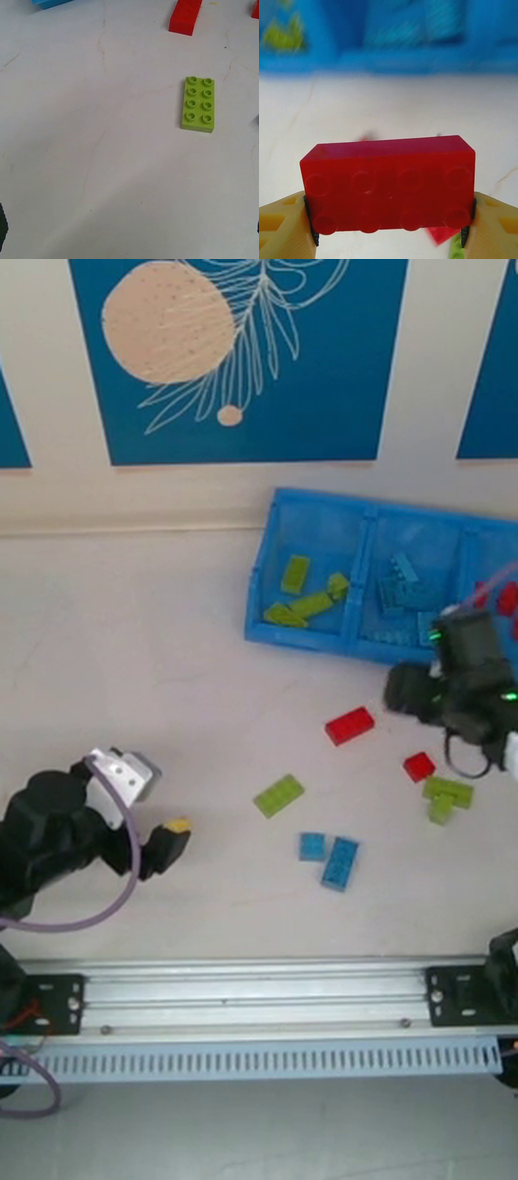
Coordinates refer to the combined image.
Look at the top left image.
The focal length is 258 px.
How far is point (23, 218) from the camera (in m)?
0.22
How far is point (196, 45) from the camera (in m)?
0.32
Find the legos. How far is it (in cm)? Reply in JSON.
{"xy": [198, 102], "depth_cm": 26.5}
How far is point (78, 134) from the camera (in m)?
0.26
